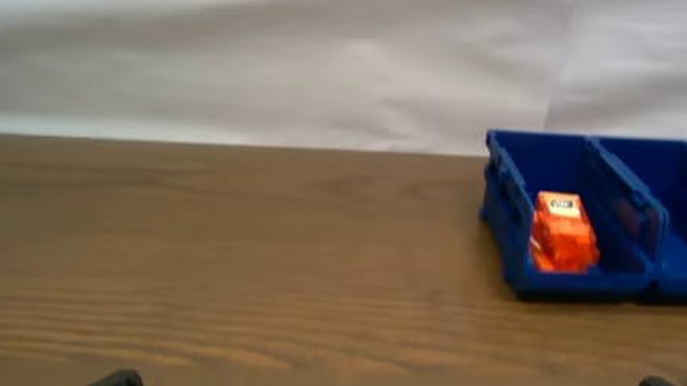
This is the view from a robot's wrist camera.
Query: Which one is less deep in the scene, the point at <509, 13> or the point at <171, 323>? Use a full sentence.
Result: Between the point at <509, 13> and the point at <171, 323>, the one closer to the camera is the point at <171, 323>.
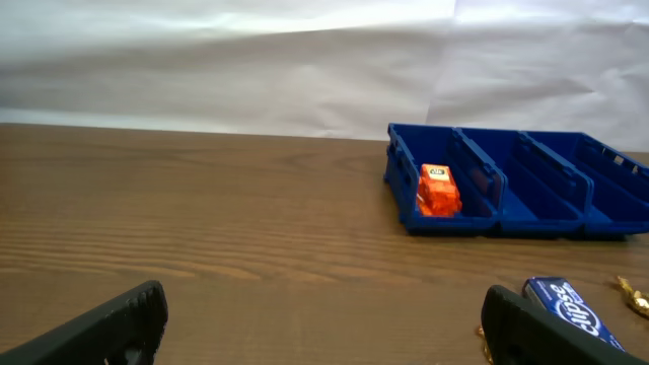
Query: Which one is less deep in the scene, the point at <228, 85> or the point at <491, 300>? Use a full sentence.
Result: Between the point at <228, 85> and the point at <491, 300>, the one closer to the camera is the point at <491, 300>.
